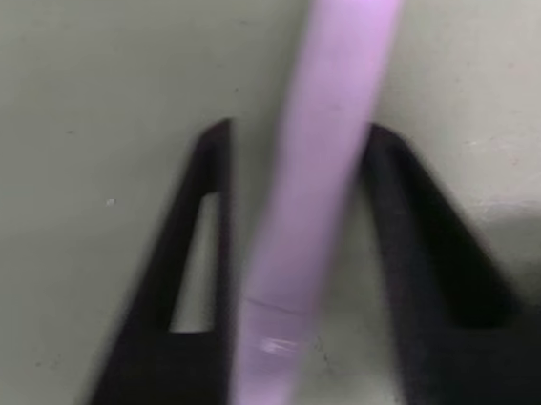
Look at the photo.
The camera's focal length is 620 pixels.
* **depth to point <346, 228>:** 0.14 m.
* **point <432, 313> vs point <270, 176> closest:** Point <432, 313>.
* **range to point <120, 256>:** 0.13 m.
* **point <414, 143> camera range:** 0.12 m.
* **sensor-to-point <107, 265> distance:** 0.13 m.
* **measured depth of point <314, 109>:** 0.14 m.
